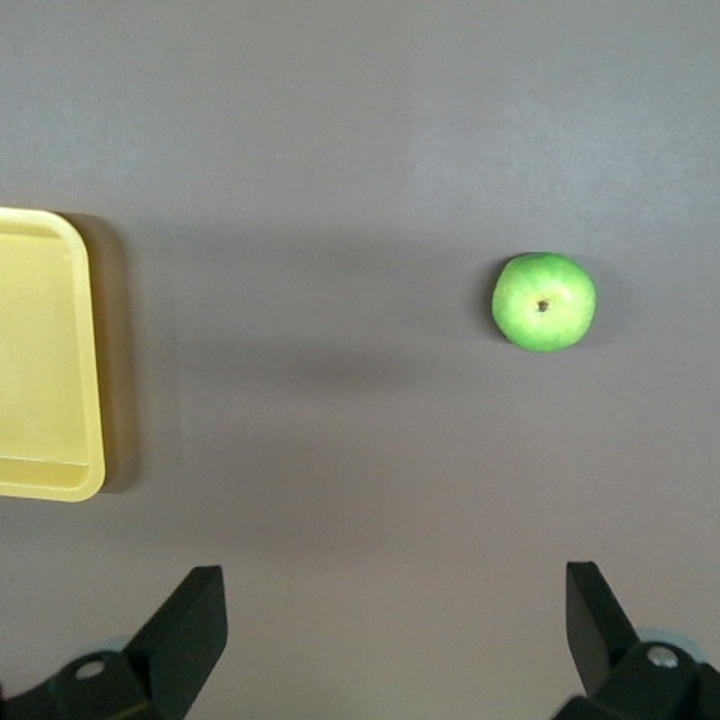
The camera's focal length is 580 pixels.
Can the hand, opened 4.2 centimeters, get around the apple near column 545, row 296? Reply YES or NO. NO
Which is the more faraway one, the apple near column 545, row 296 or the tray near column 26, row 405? the tray
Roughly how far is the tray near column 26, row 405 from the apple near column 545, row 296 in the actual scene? 0.491 meters
